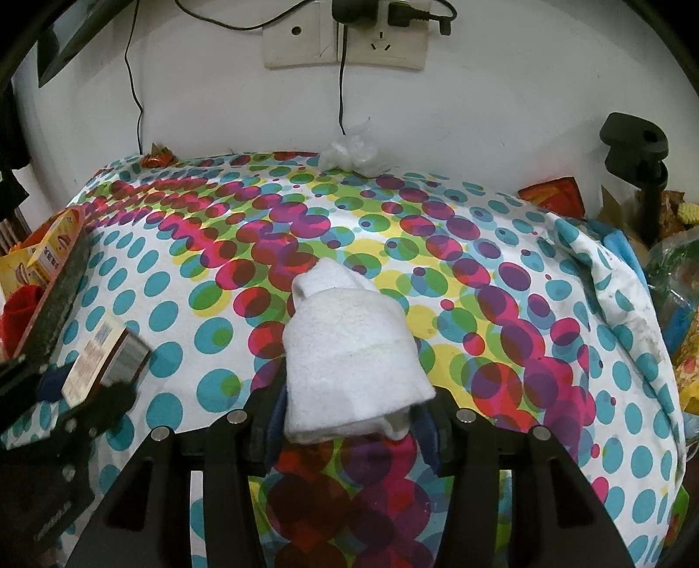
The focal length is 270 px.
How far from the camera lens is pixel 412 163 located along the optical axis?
0.27 meters

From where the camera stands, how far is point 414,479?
94 mm

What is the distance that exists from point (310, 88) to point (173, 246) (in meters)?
0.21

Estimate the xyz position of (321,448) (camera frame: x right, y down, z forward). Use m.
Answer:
(-0.012, 0.067, 0.104)

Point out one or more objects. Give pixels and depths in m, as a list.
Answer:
- rolled white cloth (349, 349): 0.087 m

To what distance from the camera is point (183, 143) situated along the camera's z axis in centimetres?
30.3

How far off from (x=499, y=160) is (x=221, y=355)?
30.9 cm

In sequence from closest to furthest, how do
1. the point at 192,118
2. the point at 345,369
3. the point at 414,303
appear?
the point at 345,369 < the point at 414,303 < the point at 192,118

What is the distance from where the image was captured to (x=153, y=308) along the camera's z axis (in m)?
0.15

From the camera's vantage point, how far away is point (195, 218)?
0.21 m

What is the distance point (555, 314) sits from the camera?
0.483 feet

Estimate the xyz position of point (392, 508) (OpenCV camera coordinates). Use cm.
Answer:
(1.8, 8.9, 8.6)

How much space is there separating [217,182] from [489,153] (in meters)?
0.30

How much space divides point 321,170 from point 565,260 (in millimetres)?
254

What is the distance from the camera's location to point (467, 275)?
169 mm

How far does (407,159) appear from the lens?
0.26m

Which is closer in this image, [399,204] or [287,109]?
[399,204]

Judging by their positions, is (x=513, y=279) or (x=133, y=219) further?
(x=133, y=219)
